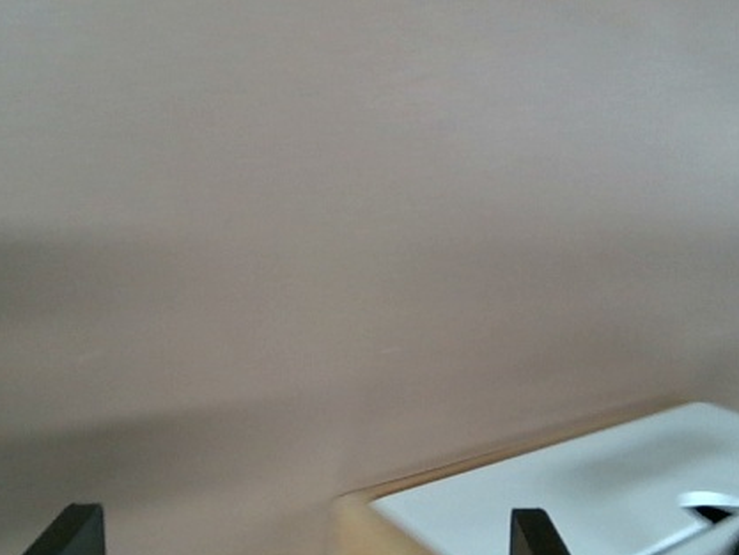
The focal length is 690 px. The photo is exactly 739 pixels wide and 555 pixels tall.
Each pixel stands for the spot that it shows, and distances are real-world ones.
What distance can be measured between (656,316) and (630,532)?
0.678ft

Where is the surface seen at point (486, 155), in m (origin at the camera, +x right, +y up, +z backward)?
(0.061, 0.064, -0.359)

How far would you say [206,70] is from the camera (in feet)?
0.840

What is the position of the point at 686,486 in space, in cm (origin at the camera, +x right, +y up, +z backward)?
(17.9, -11.8, -39.3)

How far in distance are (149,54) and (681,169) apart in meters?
0.383

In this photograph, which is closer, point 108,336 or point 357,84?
point 108,336

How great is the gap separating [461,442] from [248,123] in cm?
22.5

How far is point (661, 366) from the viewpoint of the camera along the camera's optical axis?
52.7 cm

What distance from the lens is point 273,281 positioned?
29.5cm

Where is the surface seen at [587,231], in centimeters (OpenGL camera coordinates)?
(13.5, 2.9, -42.9)

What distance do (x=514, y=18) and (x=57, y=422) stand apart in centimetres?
28.4

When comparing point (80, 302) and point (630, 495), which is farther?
point (630, 495)

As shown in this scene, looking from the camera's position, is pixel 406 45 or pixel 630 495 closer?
pixel 406 45

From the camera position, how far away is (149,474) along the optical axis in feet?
0.915

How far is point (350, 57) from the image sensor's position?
29.4 centimetres

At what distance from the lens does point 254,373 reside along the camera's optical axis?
0.300 metres

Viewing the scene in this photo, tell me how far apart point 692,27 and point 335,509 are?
1.242 ft

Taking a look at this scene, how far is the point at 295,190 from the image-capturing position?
292 mm

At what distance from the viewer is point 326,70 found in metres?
0.289

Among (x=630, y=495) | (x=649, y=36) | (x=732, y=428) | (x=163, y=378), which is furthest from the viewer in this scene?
(x=732, y=428)

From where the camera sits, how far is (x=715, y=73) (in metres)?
0.484

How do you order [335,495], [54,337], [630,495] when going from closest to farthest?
1. [54,337]
2. [335,495]
3. [630,495]

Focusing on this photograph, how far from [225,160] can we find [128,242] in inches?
1.95
